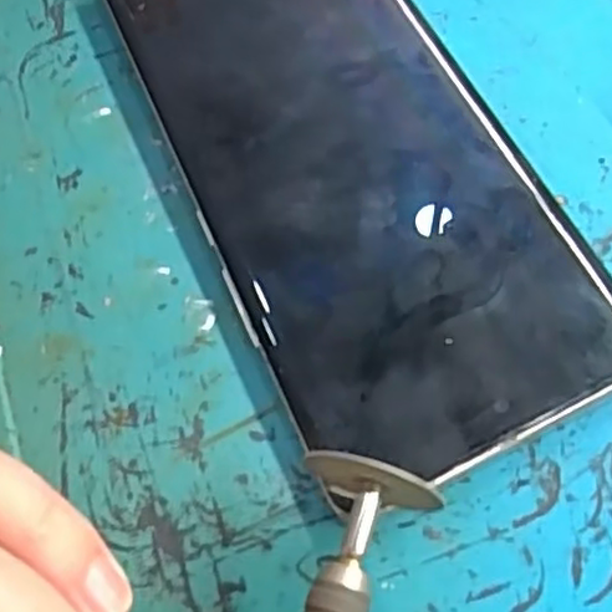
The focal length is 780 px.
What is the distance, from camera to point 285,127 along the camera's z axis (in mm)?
186

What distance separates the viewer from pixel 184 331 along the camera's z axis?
17.4cm

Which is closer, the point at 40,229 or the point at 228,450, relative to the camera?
the point at 228,450

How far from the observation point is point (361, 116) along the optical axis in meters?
0.185

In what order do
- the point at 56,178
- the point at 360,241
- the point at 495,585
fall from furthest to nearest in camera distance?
the point at 56,178 > the point at 360,241 > the point at 495,585

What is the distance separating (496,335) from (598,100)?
3.12 inches

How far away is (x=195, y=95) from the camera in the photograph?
0.191 metres

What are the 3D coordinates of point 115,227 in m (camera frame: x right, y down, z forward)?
(-0.045, -0.019, 0.187)

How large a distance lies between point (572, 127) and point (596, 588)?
0.352ft

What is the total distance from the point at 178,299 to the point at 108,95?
6.4 cm

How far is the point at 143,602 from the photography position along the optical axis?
0.153m

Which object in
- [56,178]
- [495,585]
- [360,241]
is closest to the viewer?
[495,585]

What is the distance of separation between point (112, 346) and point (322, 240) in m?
0.050

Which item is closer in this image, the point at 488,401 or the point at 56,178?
the point at 488,401

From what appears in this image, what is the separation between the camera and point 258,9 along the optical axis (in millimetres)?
201

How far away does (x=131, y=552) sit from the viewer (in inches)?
6.16

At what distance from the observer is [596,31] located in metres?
0.206

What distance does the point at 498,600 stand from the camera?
0.149 meters

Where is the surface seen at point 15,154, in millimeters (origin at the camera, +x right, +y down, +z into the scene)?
(-71, -38, 196)

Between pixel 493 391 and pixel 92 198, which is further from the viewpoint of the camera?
pixel 92 198

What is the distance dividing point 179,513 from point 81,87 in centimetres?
11.3

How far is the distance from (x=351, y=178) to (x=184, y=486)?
7.4cm

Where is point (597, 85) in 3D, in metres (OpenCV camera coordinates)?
(0.078, -0.059, 0.198)
